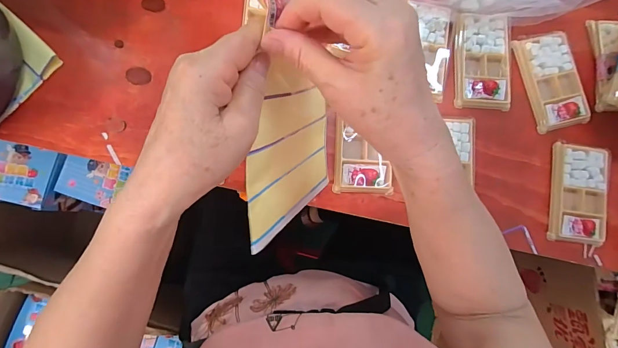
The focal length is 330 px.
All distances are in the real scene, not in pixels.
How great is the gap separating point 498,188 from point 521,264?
1.247 ft

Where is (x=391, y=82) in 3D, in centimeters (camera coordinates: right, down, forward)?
(4.8, -5.3, 19.1)

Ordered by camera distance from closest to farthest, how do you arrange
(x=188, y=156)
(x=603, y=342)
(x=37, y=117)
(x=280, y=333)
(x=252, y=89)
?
(x=188, y=156)
(x=252, y=89)
(x=280, y=333)
(x=37, y=117)
(x=603, y=342)

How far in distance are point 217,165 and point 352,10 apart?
118 millimetres

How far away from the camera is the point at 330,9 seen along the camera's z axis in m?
0.185

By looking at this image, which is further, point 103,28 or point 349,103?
point 103,28

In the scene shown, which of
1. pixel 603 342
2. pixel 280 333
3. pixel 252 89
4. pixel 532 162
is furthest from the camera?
pixel 603 342

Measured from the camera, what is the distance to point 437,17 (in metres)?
0.453

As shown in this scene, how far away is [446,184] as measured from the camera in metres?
0.232

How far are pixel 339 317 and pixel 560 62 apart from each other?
467 mm

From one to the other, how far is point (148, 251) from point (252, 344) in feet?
0.582

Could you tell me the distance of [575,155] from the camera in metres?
0.453

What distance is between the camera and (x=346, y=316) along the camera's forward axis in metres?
0.362

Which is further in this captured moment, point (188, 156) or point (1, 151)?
point (1, 151)

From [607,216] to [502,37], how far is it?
28.8cm

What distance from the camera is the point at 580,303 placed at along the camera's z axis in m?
0.592

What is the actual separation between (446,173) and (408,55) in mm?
87

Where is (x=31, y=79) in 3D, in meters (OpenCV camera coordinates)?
(-0.345, -0.117, 0.406)

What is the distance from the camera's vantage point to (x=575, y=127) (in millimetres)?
470

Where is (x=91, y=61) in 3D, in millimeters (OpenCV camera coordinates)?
(-278, -143, 418)

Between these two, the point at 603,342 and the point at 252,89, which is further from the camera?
the point at 603,342

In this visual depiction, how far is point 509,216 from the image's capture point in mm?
453

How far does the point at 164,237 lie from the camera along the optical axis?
227mm
